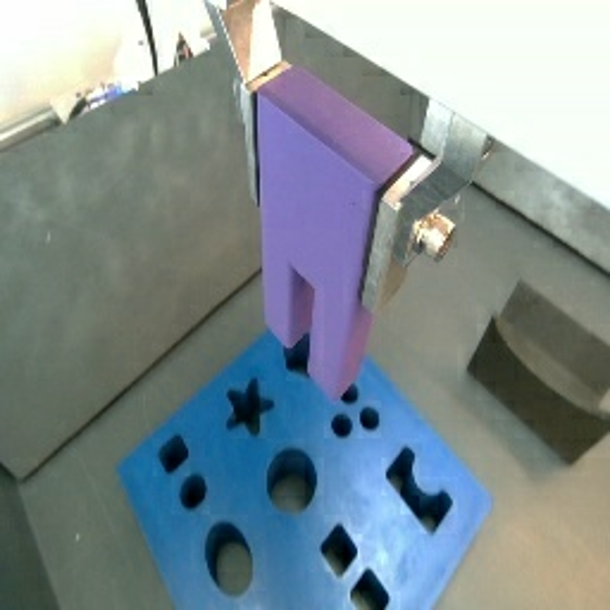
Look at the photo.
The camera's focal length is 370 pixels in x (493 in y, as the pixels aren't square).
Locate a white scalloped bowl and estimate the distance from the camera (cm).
This image doesn't seem to have a white scalloped bowl in it.
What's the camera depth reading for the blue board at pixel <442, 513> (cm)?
32.0 centimeters.
